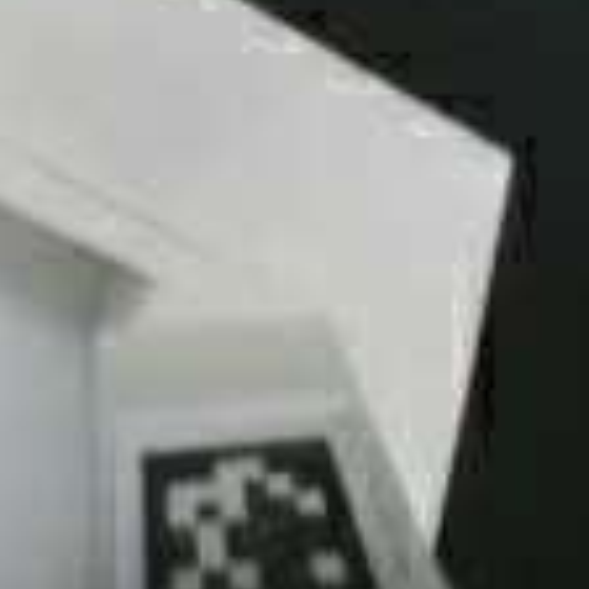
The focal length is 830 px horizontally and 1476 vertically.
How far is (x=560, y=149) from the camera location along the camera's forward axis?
0.527 ft

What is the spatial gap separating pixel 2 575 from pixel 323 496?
0.276ft

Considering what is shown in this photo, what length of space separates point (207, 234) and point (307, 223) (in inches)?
0.58

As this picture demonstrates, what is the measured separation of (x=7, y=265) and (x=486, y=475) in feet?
0.306

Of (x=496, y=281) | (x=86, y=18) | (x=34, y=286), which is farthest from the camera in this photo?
(x=496, y=281)

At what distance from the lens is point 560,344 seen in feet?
0.547

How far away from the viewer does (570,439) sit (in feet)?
0.559

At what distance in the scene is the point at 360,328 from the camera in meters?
0.125

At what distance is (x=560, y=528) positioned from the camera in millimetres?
173

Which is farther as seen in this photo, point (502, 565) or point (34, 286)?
point (502, 565)

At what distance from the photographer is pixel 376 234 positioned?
12.3 centimetres

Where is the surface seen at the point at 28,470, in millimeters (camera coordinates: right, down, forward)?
(-46, 17, 142)

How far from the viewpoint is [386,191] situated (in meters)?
0.123

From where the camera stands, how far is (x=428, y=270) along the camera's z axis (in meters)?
0.126

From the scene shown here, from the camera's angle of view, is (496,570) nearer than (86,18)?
No

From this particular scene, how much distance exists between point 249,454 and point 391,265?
0.045 metres

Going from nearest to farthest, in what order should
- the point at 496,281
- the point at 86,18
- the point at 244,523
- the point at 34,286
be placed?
the point at 244,523 < the point at 86,18 < the point at 34,286 < the point at 496,281

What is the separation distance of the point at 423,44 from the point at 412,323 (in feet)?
0.121

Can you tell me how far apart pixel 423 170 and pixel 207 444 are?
0.051m

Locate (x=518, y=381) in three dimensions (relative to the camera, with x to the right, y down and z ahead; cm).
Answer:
(4.3, 0.9, 16.5)

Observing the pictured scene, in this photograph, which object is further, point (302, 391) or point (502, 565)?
point (502, 565)

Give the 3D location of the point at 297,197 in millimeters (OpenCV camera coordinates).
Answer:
(0, -8, 120)

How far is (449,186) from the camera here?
0.411 ft
